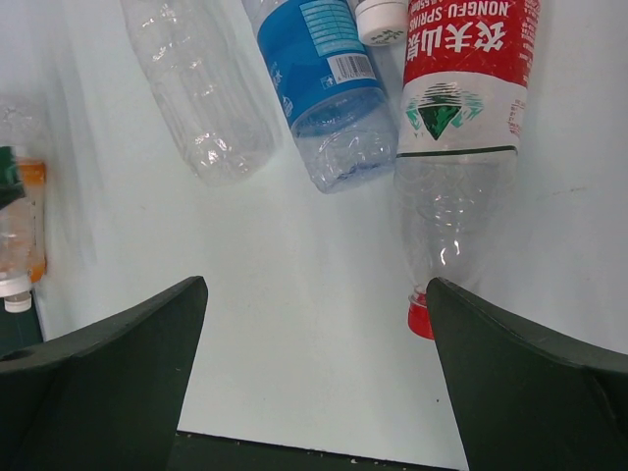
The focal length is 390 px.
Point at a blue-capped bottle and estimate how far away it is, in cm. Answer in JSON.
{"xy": [332, 98], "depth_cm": 21.5}
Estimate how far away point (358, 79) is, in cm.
21.7
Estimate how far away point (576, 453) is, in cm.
6.6
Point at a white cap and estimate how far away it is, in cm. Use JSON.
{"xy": [383, 19], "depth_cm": 20.9}
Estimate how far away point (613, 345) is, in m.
0.21
